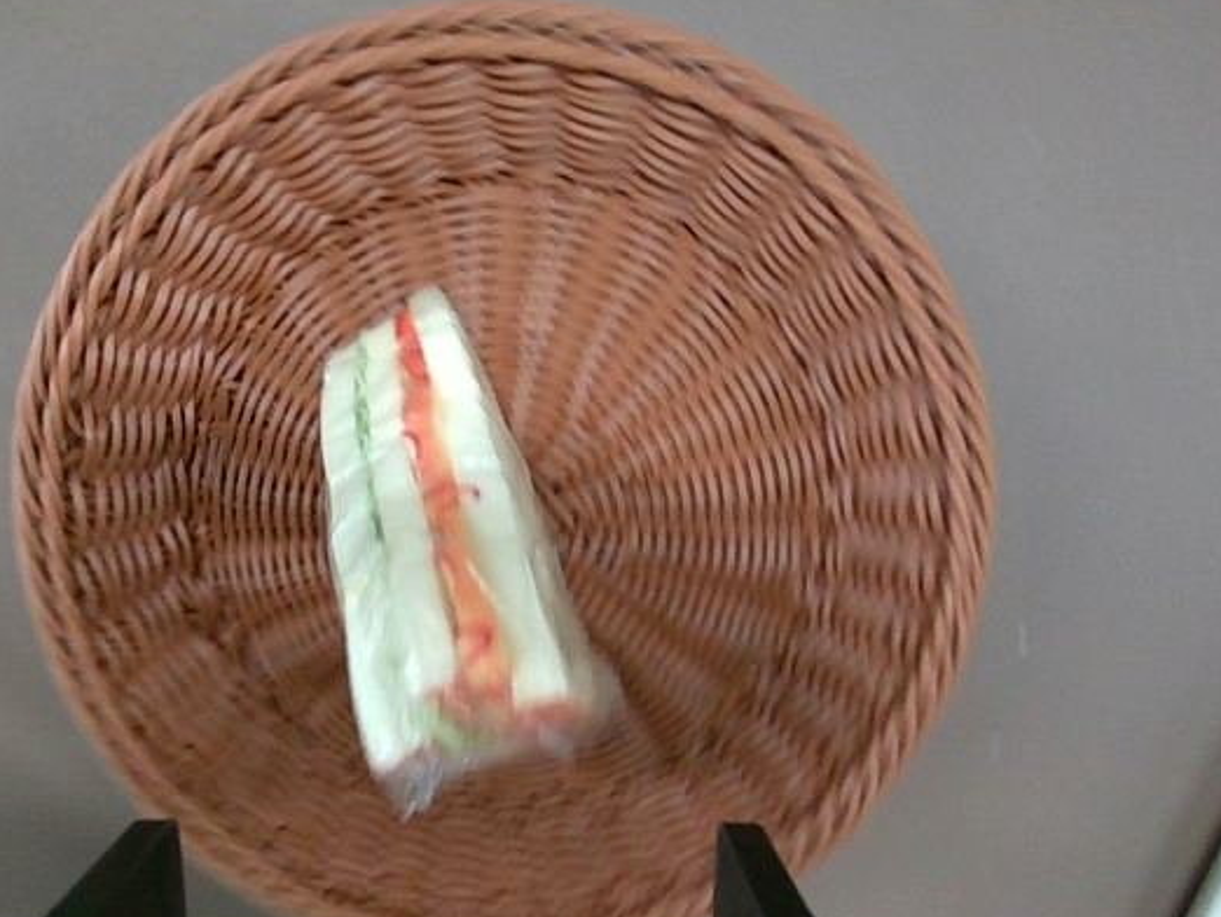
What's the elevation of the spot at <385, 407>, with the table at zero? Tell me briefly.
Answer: It's 0.060 meters up.
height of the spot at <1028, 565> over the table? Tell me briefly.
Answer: Its height is 0.000 meters.
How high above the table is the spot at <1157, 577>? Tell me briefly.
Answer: Its height is 0.000 meters.
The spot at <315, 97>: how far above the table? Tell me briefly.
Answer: Its height is 0.049 meters.
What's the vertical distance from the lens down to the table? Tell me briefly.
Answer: It's 0.318 meters up.
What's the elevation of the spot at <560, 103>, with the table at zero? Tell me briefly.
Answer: It's 0.039 meters up.
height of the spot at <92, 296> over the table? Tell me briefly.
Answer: Its height is 0.056 meters.
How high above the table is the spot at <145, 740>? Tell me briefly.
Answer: Its height is 0.051 meters.
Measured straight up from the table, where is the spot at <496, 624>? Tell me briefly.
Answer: It's 0.119 meters up.
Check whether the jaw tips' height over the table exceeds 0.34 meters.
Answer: No
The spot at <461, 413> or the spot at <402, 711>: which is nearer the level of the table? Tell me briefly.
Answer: It's the spot at <461, 413>.
